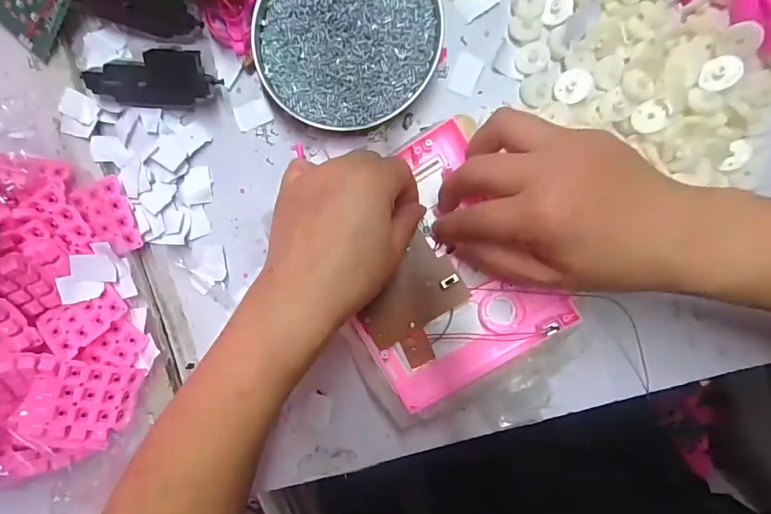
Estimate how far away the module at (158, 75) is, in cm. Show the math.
Edges: (80, 78), (216, 78)
Real size: about 10.6 cm
Size in the image = 216 - 80 = 136 px
Focal length: about 420 px
Distance = focal length * real size / size in the image = 420 * 10.6 / 136 = 32.7 cm
